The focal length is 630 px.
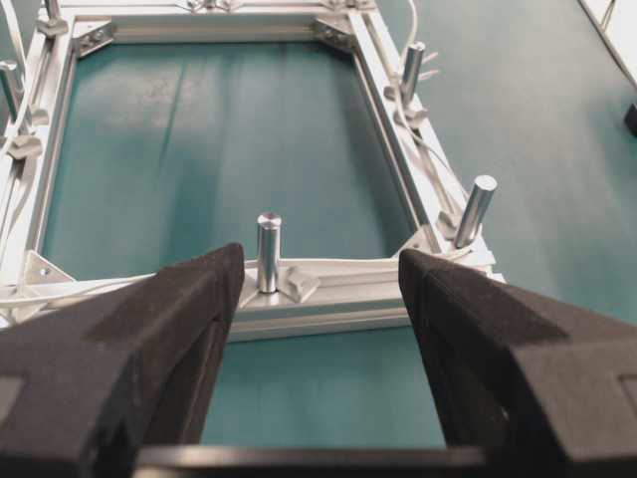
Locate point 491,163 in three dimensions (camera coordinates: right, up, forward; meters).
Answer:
(0.145, 0.057, 0.499)

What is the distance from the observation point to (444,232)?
15.64 inches

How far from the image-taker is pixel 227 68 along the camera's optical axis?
0.57 m

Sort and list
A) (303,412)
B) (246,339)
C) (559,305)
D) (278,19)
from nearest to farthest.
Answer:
(559,305), (303,412), (246,339), (278,19)

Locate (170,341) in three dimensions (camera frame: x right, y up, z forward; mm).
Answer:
(-24, -18, 110)

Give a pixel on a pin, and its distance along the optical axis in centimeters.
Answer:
(268, 249), 33.0 centimeters

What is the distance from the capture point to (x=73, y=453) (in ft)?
0.27

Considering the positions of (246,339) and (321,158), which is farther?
(321,158)

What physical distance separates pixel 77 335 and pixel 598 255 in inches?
16.17

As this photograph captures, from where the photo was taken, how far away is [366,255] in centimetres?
42.2

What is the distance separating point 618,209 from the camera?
47.1cm

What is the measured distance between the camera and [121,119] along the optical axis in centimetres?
50.6

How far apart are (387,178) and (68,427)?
0.41 metres

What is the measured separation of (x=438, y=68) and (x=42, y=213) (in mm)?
376

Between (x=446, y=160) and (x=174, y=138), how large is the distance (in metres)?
0.21

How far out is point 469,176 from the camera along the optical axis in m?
0.49

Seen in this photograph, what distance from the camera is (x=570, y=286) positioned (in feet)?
1.36

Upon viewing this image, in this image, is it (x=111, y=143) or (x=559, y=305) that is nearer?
(x=559, y=305)
